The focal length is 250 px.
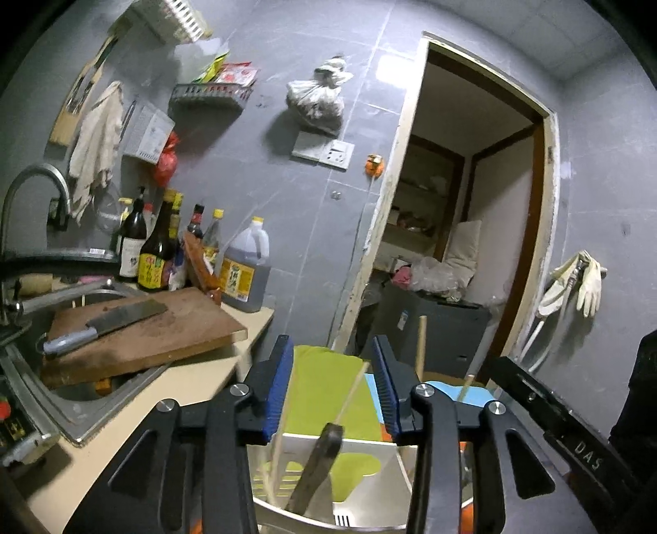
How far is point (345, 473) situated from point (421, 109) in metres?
2.19

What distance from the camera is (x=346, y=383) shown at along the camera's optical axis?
42.1 centimetres

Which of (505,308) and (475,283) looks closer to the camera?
(505,308)

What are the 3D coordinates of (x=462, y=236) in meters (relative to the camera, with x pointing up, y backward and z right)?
(0.292, -1.627, 0.960)

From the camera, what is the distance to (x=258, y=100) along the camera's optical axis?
65.3cm

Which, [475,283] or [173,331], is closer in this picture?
[173,331]

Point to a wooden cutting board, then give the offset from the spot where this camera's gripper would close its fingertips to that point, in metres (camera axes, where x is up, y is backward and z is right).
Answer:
(156,328), offset (-0.052, -0.216, -0.293)

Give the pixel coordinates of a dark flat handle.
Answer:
[318,468]

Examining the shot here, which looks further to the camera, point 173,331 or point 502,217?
point 502,217

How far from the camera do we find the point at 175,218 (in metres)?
0.59

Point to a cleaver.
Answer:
(107, 324)

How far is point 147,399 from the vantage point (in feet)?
0.74

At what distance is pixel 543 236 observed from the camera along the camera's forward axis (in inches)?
29.65

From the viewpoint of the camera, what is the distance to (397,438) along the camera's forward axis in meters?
0.07

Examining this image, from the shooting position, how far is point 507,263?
1.15 meters

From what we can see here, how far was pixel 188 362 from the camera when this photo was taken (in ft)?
1.12

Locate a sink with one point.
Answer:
[82,394]

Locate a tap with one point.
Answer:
(47,168)

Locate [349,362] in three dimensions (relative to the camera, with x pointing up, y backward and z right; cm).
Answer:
(-17.9, -50.6, 4.0)

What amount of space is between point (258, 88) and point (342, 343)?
89.5 cm

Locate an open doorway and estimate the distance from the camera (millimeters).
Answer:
[451,226], 1886 millimeters

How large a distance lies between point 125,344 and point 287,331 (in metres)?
0.52

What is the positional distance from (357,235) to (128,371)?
651 mm
